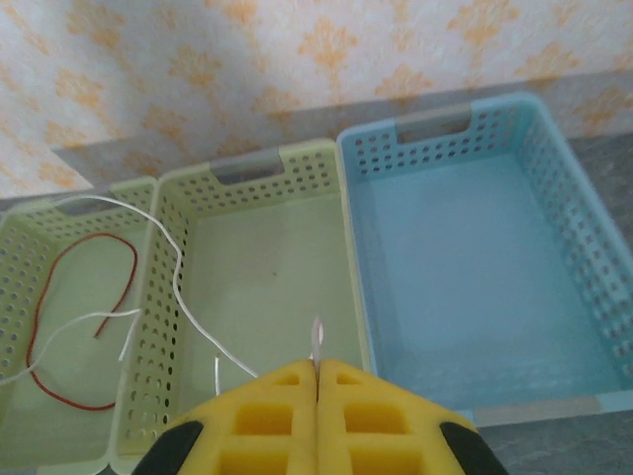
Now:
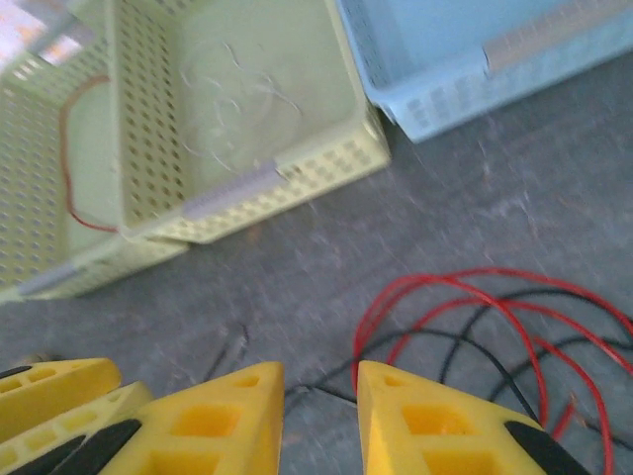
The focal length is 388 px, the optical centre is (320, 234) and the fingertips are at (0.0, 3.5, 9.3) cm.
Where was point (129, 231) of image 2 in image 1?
[117, 462]
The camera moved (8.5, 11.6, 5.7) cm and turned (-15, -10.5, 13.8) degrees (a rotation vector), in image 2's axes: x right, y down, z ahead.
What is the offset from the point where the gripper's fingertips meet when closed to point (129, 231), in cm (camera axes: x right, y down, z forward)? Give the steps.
In image 1: (117, 462)
Lens distortion: small
With the camera's turn undone = (117, 462) rotated by (15, 10.5, -13.8) degrees = (255, 359)
Shift in y = 359 − 231 = 128 px
Pixels from centre = 359 − 234 = 125 px
Depth = (focal length × move down − pixels from centre × move ahead) / shift = (388 × 11.6 − 125 × 5.7) / 128 = (4500.8 − 712.5) / 128 = 3788.3 / 128 = 29.6 cm
Right of the camera = (x − centre x) × depth / focal length = (129 − 320) × 29.6 / 388 = -14.6 cm
Down from the camera = (y − centre y) × depth / focal length = (231 − 234) × 29.6 / 388 = -0.2 cm
From the fingertips = (right, down, depth) − fingertips = (-14.6, -0.2, 29.6) − (0.0, 3.5, 9.3) = (-14.6, -3.7, 20.3) cm
Between the fingers? no
